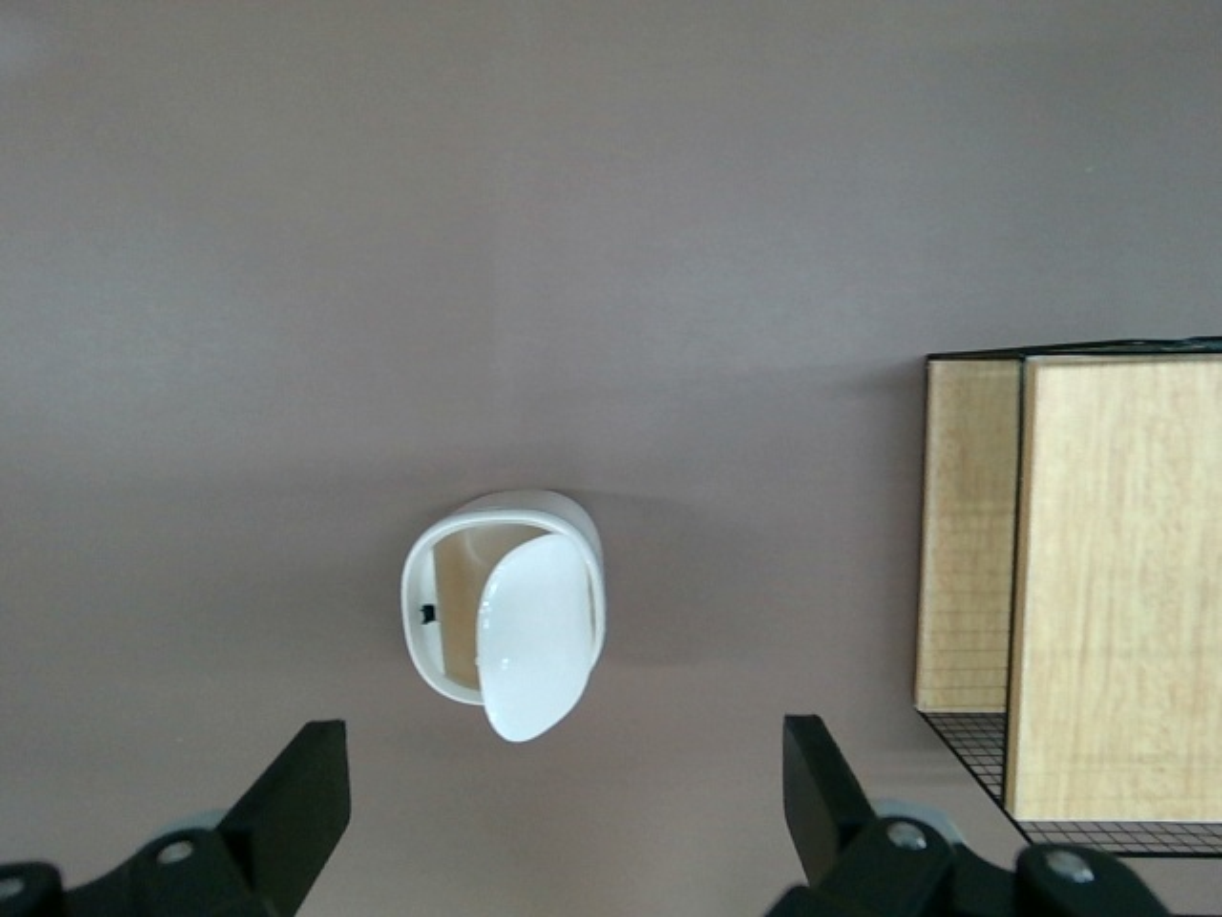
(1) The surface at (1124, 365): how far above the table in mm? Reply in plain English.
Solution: Relative to the table, the height of the surface at (1124, 365) is 174 mm.
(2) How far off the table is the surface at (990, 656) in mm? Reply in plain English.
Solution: The surface at (990, 656) is 21 mm above the table.
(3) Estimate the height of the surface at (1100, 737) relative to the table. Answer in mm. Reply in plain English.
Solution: Relative to the table, the height of the surface at (1100, 737) is 171 mm.
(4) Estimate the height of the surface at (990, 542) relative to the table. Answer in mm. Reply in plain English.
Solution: The surface at (990, 542) is 20 mm above the table.
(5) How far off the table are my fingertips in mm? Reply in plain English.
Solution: To bring its tips level with the table, the hand must descend 458 mm.
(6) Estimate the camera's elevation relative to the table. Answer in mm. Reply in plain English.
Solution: The camera is 606 mm above the table.
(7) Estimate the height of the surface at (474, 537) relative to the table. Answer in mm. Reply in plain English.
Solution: Relative to the table, the height of the surface at (474, 537) is 121 mm.
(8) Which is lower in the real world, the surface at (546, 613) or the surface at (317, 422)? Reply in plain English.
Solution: Of the surface at (546, 613) and the surface at (317, 422), the surface at (317, 422) is lower.
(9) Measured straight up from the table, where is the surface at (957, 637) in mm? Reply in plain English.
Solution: The surface at (957, 637) is 20 mm above the table.
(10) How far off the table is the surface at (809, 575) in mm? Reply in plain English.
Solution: The surface at (809, 575) is 0 mm above the table.
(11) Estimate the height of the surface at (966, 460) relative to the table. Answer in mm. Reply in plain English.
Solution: Measured up from the table, the surface at (966, 460) is at 19 mm.
